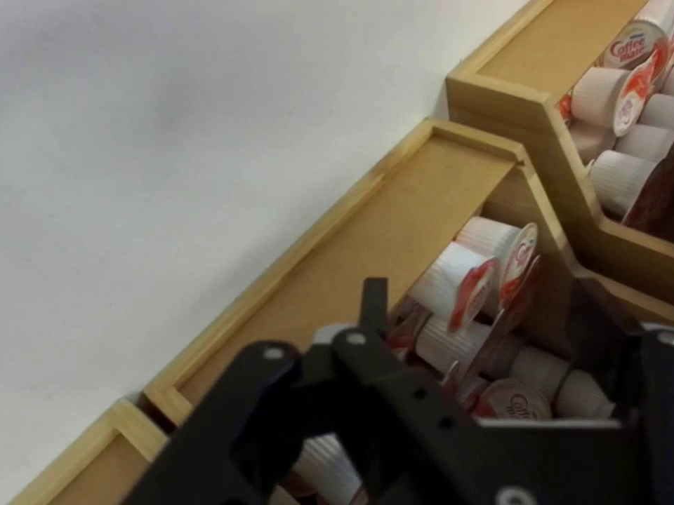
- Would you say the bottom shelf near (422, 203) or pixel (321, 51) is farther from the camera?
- the bottom shelf near (422, 203)
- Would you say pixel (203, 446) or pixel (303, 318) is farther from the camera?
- pixel (303, 318)
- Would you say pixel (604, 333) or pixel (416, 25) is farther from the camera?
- pixel (416, 25)
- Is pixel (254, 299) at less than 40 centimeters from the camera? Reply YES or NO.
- YES
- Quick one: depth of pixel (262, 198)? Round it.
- approximately 18 centimeters
